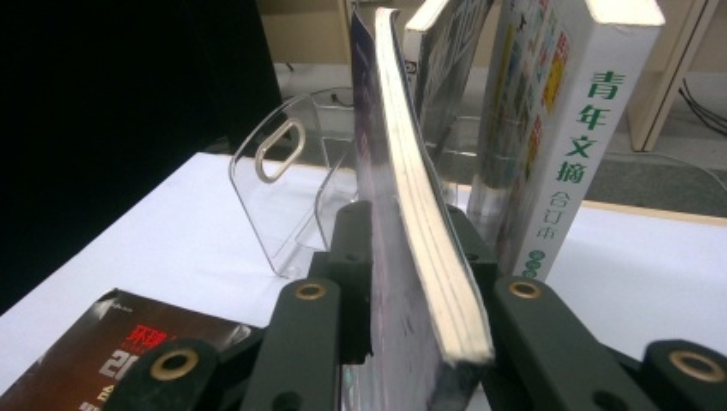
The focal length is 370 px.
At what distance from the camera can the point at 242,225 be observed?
46.6cm

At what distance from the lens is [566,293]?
0.33 meters

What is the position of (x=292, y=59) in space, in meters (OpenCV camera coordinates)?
(-0.344, -0.715, 1.806)

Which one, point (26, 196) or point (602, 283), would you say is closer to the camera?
point (602, 283)

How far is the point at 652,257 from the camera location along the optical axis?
348mm

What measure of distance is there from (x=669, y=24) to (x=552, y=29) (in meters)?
1.46

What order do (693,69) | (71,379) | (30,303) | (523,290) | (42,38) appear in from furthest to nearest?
(693,69)
(42,38)
(30,303)
(71,379)
(523,290)

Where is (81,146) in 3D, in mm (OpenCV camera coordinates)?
(-905, -193, 1188)

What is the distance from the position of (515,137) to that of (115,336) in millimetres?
397

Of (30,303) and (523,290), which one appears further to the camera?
(30,303)

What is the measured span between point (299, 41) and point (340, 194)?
1614 millimetres

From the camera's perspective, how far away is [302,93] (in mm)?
2265

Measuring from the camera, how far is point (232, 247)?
0.44 meters

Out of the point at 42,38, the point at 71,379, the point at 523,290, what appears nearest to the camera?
the point at 523,290

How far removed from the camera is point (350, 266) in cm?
7.7

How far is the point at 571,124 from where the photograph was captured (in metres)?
0.13

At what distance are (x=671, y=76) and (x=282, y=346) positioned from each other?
1698 millimetres

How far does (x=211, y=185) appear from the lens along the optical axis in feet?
1.78

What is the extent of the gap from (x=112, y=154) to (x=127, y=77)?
0.28 meters

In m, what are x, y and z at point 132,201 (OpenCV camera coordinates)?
(-0.867, -0.019, 1.397)

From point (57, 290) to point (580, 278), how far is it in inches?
22.06

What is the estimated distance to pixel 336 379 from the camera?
5.1cm

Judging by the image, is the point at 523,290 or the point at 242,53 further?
the point at 242,53
